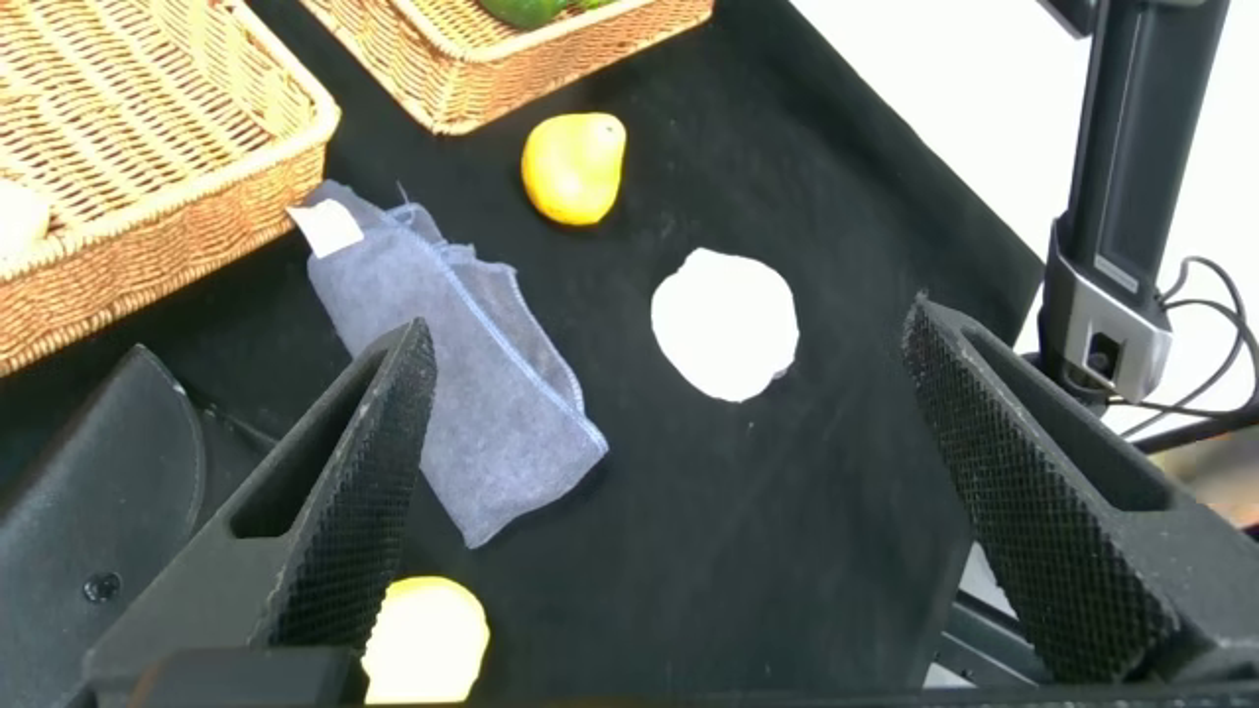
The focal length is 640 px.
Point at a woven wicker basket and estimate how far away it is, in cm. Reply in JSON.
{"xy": [168, 117], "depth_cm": 34.1}
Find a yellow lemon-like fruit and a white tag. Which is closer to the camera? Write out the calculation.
Yellow lemon-like fruit: at (575, 146), depth ≈ 41.0 cm
White tag: at (325, 223), depth ≈ 33.0 cm
Comparison: 33.0 < 41.0
Closer to the camera: white tag
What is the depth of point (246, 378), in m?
0.304
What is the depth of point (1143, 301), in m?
0.429
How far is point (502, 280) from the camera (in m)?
0.386
